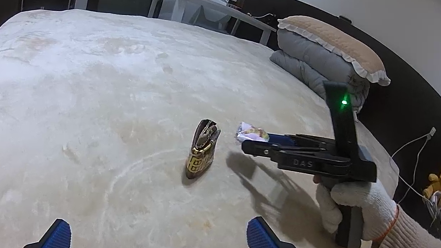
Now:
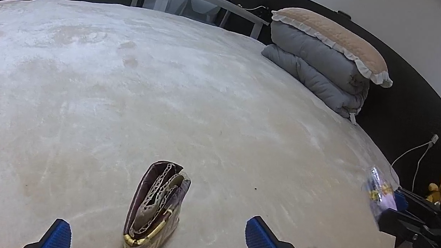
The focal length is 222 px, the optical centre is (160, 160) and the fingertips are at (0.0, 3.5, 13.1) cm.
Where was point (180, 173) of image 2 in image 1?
[215, 125]
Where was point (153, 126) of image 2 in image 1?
[191, 111]
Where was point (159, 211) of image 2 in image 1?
[208, 140]
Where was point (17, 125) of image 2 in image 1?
[104, 105]
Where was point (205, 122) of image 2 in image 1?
[224, 110]
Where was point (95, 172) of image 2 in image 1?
[162, 132]
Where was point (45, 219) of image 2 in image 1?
[137, 154]
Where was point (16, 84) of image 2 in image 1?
[91, 80]
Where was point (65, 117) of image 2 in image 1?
[135, 103]
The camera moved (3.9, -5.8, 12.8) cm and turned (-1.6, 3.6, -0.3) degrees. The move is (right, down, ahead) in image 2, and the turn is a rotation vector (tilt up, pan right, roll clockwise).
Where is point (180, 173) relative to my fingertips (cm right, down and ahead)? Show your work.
Match in image 1: (215, 125)
Lens distortion: small
Corrected for the turn = (215, 125) rotated by (1.6, -3.6, 0.3) degrees = (201, 119)
Parallax in y = 119 - 173 = -54 px
Pixels from centre = 119 - 160 = -41 px
Depth = (focal length · move down - pixels from centre · move ahead) / parallax = (222 · (-5.8) - (-41) · 12.8) / (-54) = (-1287.6 - (-524.8)) / (-54) = -762.8 / (-54) = 14.1 cm
Right of the camera = (x - centre x) · depth / focal length = (180 - 160) · 14.1 / 222 = 1.3 cm
Down from the camera = (y - centre y) · depth / focal length = (173 - 160) · 14.1 / 222 = 0.8 cm
From the fingertips = (right, down, depth) - fingertips = (1.3, 0.8, 14.1) - (0.0, 3.5, 13.1) = (1.3, -2.7, 1.0) cm
Would closing now pinch that exact spot? no
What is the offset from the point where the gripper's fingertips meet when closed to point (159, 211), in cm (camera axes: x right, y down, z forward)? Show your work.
Match in image 1: (208, 140)
Lens distortion: small
Corrected for the turn = (208, 140) rotated by (1.6, -3.6, 0.3) degrees = (194, 134)
Parallax in y = 134 - 211 = -77 px
Pixels from centre = 134 - 160 = -26 px
Depth = (focal length · move down - pixels from centre · move ahead) / parallax = (222 · (-5.8) - (-26) · 12.8) / (-77) = (-1287.6 - (-332.8)) / (-77) = -954.8 / (-77) = 12.4 cm
Right of the camera = (x - centre x) · depth / focal length = (159 - 160) · 12.4 / 222 = -0.1 cm
Down from the camera = (y - centre y) · depth / focal length = (211 - 160) · 12.4 / 222 = 2.8 cm
From the fingertips = (right, down, depth) - fingertips = (-0.1, 2.8, 12.4) - (0.0, 3.5, 13.1) = (-0.1, -0.7, -0.7) cm
Would closing now pinch that exact spot? yes
